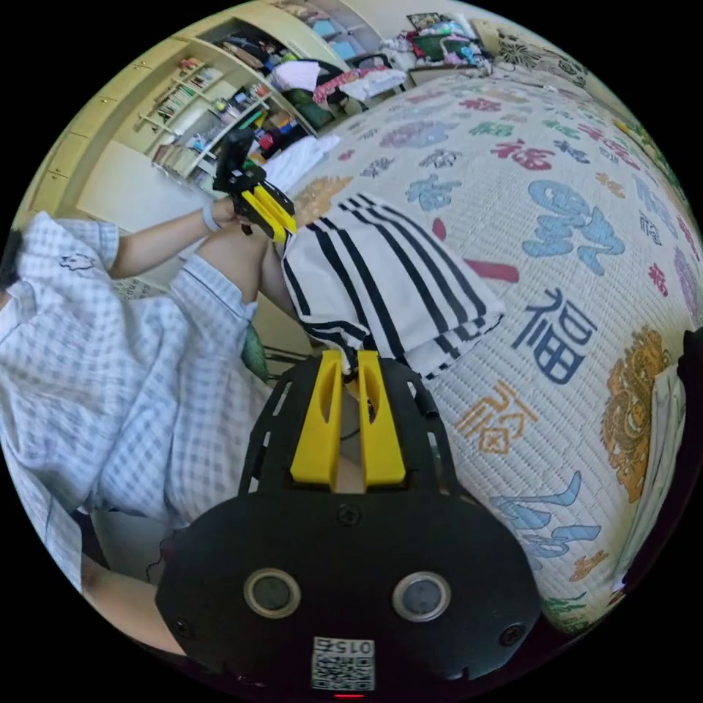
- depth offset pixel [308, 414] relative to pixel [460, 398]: -12 cm
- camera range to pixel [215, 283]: 38 cm
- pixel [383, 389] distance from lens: 9 cm
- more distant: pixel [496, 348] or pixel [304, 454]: Pixel [496, 348]
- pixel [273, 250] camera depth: 53 cm
